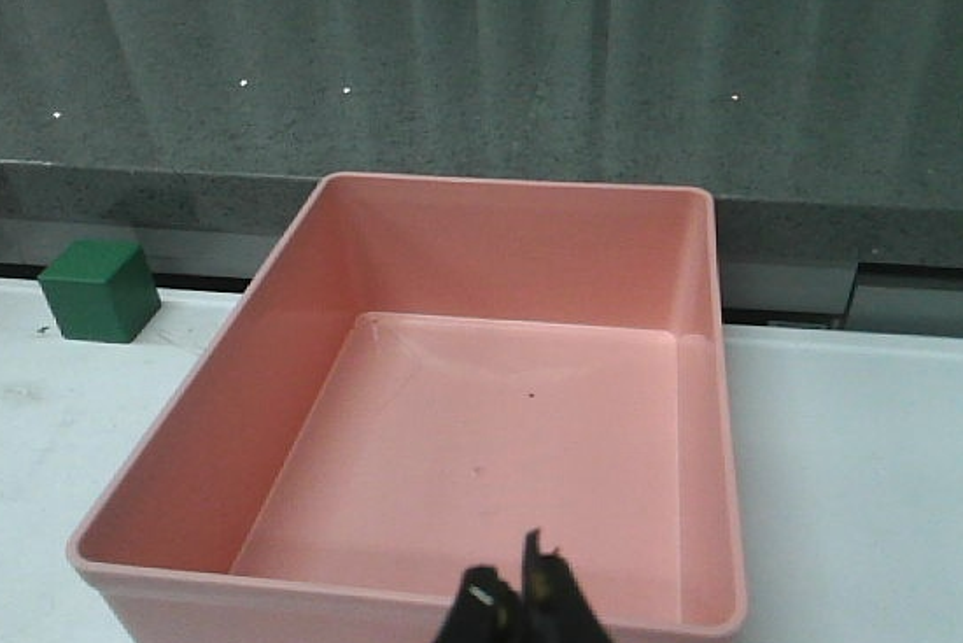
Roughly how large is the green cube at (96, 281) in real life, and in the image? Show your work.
Actual span ≈ 7.2 cm
Edges: (83, 241), (116, 342)
Span in pixels = √((116 - 83)² + (342 - 241)²) = 106 px
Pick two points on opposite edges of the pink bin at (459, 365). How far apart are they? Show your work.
Actual span ≈ 24.0 cm
Edges: (137, 447), (731, 450)
Span in pixels = √((731 - 137)² + (450 - 447)²) = 594 px
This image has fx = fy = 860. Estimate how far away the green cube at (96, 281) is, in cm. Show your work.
Distance from the camera = focal length · actual span / span in pixels = 860 · 7.2 / 106 = 58.4 cm
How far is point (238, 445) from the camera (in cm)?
43.1
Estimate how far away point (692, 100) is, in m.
0.64
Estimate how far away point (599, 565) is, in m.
0.43
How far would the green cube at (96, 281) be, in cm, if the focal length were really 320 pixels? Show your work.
Distance from the camera = focal length · actual span / span in pixels = 320 · 7.2 / 106 = 21.7 cm
